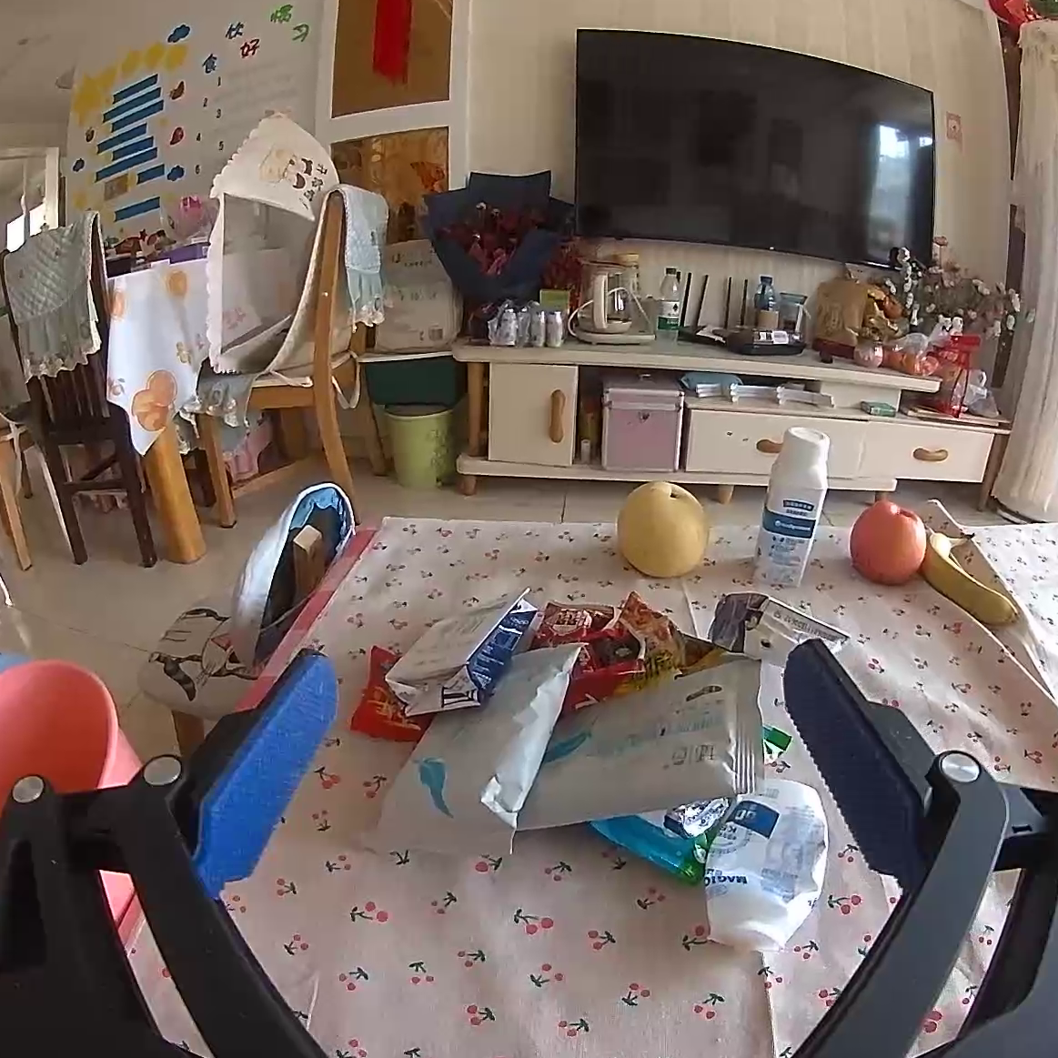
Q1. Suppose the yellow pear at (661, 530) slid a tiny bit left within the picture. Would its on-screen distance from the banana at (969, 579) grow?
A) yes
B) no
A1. A) yes

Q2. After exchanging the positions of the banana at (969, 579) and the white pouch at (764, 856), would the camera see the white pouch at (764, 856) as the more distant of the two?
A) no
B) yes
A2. B) yes

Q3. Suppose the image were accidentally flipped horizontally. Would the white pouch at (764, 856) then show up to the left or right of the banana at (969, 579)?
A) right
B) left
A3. A) right

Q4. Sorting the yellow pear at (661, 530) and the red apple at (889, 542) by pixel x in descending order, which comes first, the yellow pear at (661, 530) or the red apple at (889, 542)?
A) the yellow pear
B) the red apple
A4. B) the red apple

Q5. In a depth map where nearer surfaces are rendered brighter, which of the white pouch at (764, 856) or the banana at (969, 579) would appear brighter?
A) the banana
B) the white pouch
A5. B) the white pouch

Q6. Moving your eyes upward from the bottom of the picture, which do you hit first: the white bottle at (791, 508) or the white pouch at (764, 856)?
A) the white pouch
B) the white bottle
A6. A) the white pouch

